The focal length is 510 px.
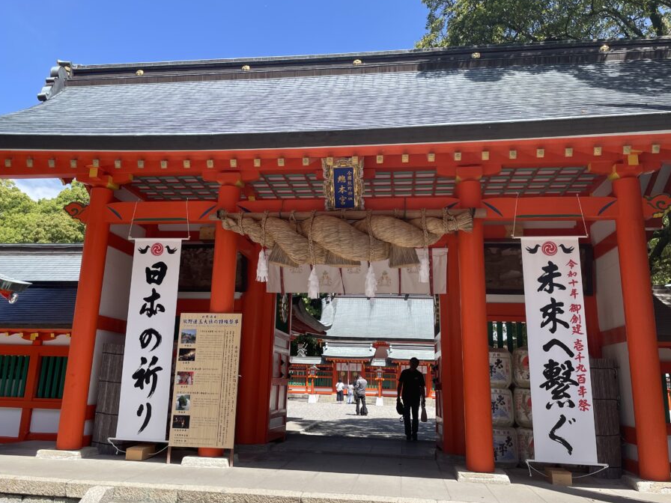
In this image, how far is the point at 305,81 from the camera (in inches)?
386

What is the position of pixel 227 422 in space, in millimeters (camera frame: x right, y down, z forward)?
(-1309, 2065, 6199)

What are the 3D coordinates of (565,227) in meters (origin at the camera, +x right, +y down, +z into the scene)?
(3.79, -0.41, 8.63)

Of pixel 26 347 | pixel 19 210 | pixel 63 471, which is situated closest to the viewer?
pixel 63 471

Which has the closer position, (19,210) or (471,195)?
(471,195)

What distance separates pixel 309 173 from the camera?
7.66m

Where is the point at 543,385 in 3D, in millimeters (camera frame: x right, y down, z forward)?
(2470, 1590, 6239)

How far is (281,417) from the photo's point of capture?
32.1 feet

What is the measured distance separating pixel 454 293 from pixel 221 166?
168 inches

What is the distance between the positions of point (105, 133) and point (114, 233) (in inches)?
80.5

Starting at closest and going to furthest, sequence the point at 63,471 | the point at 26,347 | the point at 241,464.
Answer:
the point at 63,471 < the point at 241,464 < the point at 26,347

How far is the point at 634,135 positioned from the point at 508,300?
3.45 m

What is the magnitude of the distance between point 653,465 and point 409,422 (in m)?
5.34

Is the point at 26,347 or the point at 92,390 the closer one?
the point at 92,390

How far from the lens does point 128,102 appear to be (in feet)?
28.8

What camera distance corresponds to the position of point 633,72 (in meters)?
8.41

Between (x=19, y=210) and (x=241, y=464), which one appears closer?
(x=241, y=464)

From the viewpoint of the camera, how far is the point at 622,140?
5764 millimetres

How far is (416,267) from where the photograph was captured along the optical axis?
7933 millimetres

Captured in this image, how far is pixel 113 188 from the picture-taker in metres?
7.18

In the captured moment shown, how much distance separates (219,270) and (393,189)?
342 centimetres

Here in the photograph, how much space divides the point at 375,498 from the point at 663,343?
5.06m

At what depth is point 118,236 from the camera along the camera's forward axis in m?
7.98
